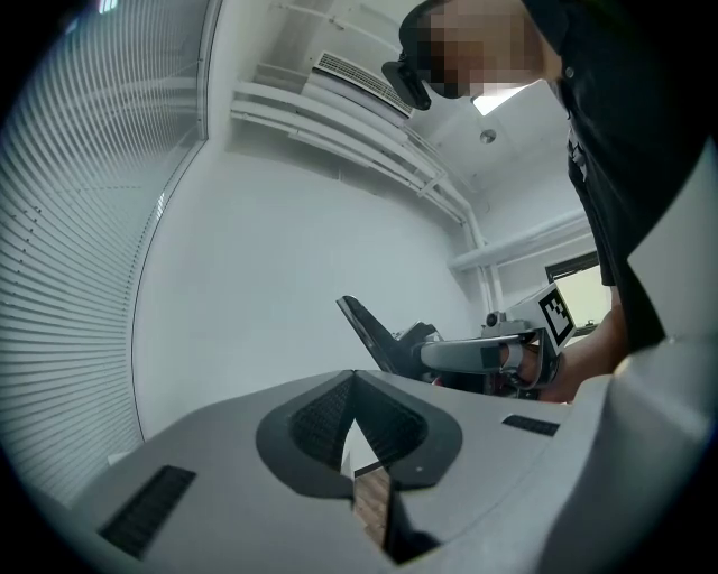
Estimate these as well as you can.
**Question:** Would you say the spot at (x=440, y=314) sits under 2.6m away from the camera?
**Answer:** Yep

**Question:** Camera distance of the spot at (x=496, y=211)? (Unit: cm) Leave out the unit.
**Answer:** 178.7

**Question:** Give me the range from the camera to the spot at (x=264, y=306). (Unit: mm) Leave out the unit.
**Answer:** 940

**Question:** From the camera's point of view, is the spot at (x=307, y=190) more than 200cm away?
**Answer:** Nope

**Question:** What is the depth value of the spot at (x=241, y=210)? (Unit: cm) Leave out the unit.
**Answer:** 96.7

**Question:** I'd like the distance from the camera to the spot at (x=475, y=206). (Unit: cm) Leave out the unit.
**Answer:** 203.7

